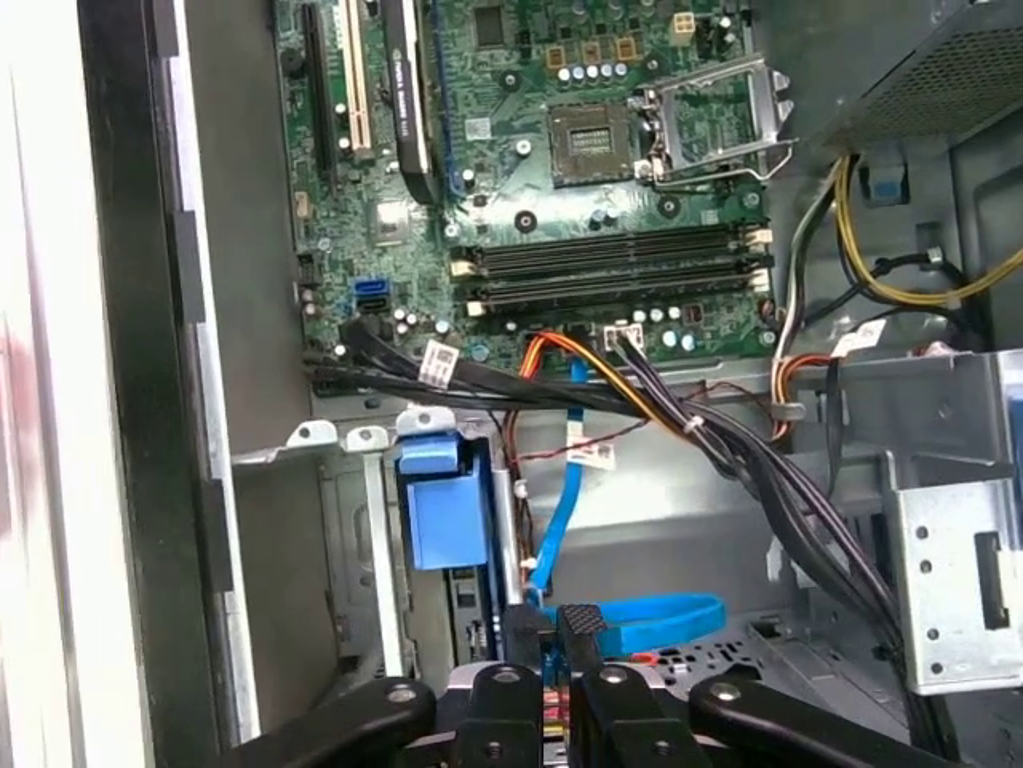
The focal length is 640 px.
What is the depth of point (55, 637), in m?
0.348
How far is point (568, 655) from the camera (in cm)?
13.2
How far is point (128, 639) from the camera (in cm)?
34.8
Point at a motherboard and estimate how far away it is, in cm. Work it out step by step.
Pixel: (517, 168)
Opposite edges: (291, 184), (763, 184)
Apparent size = 763 − 291 = 472 px
True size ≈ 24.6 cm
Distance from the camera = focal length × true size ÷ apparent size = 640 × 24.6 ÷ 472 = 33.4 cm
